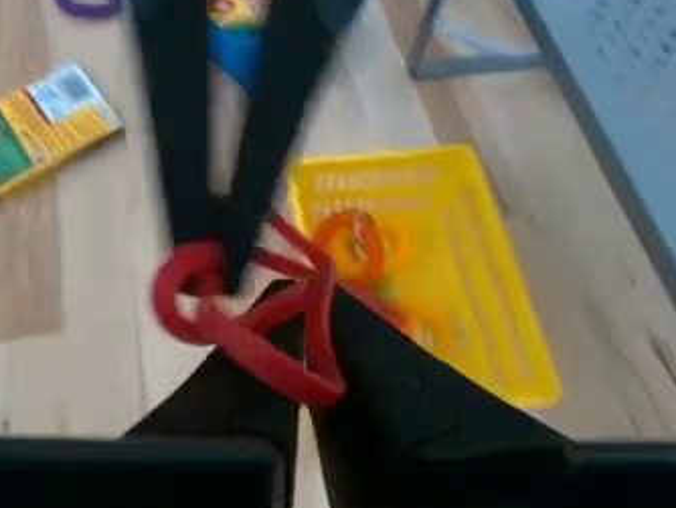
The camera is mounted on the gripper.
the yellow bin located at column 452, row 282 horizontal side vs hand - Right
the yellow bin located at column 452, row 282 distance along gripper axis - 0.26 metres
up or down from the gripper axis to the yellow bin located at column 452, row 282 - Down
